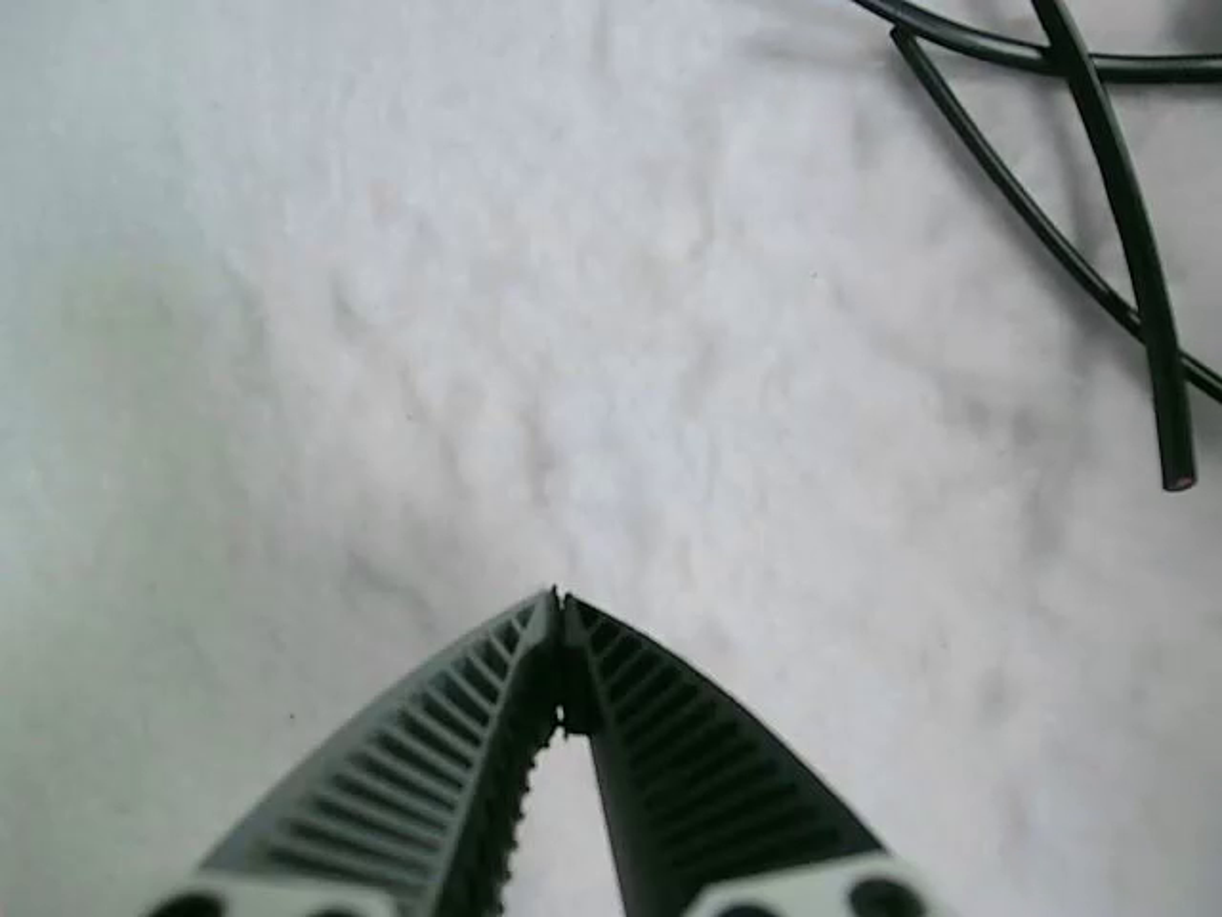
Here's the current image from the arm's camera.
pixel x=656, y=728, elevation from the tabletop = 6.9 centimeters
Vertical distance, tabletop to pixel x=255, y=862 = 9.4 centimeters
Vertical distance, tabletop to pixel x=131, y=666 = 0.0 centimeters
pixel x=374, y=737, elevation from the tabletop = 7.8 centimeters
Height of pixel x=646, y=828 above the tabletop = 8.2 centimeters
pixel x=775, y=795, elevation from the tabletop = 7.8 centimeters
